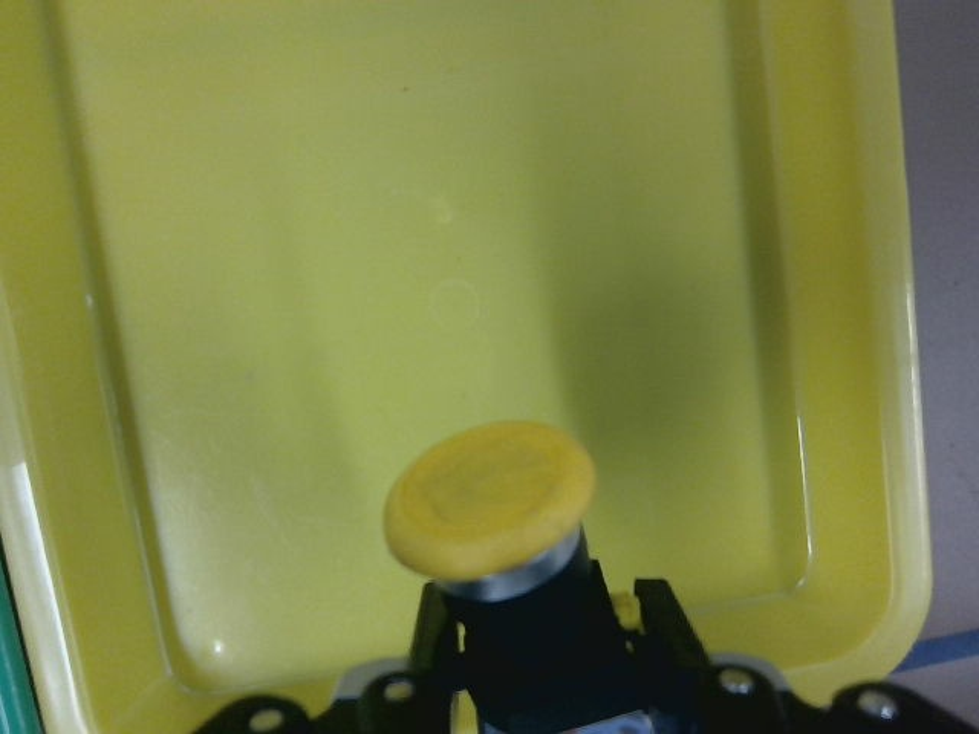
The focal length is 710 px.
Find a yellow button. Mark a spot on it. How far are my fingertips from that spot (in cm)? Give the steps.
Where the fingertips would meet: pixel (544, 623), depth ≈ 16.0 cm
Yellow button: pixel (491, 497), depth ≈ 14.5 cm
Forward = object depth - fingertip depth = 14.5 - 16.0 = -1.5 cm
Right of the fingertips ≈ -1.2 cm
Down from the fingertips ≈ -3.1 cm
Distance = √(forward² + right² + down²) = √((-1.5)² + (-1.2)² + (-3.1)²) = 3.6 cm
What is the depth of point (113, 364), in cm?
21.5
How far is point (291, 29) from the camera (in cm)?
21.1
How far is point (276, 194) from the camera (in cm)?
21.5
